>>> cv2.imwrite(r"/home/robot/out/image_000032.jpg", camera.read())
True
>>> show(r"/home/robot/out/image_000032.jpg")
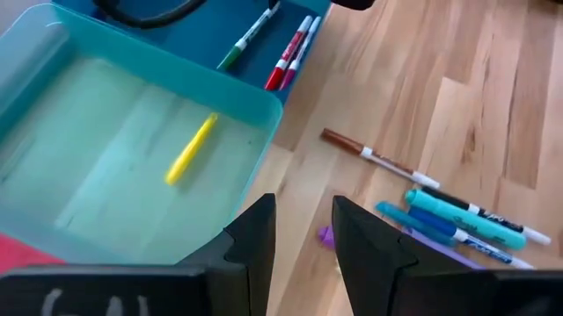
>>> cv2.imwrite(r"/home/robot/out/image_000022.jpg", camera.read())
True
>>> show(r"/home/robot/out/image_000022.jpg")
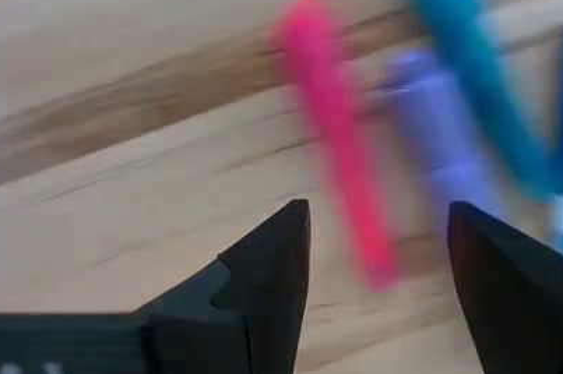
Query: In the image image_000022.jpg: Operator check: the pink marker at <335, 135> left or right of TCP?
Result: To center on the pink marker at <335, 135>, the arm must translate left.
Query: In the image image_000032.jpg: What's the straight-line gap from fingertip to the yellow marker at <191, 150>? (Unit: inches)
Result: The gap between the jaw tips and the yellow marker at <191, 150> is about 8.1 inches.
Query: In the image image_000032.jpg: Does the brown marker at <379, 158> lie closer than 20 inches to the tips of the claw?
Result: Yes
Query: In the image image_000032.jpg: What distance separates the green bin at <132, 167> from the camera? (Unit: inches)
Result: The range from the camera to the green bin at <132, 167> is 11.2 inches.
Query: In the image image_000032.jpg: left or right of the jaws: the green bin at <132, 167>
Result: To bring the tool in line with the green bin at <132, 167>, nudge it left.
